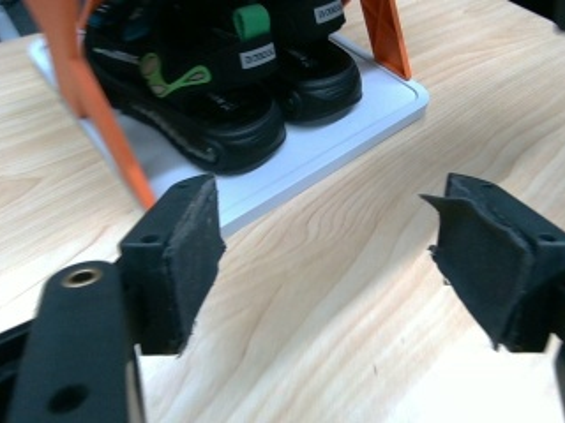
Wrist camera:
- camera-to-surface at (237,46) distance: 21.5 cm
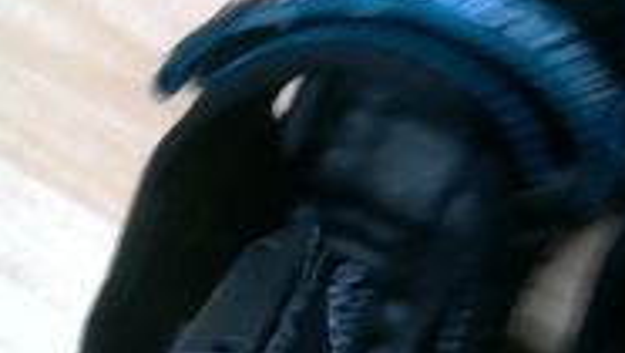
- camera-to-surface at (31,240) distance: 21.3 cm
